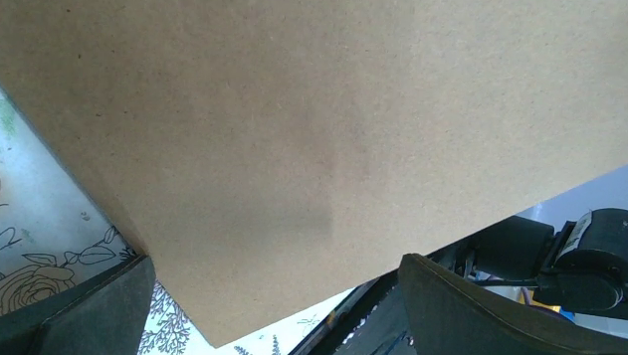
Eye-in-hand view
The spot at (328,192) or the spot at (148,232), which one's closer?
The spot at (148,232)
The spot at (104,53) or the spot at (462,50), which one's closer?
The spot at (104,53)
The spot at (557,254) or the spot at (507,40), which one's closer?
The spot at (507,40)
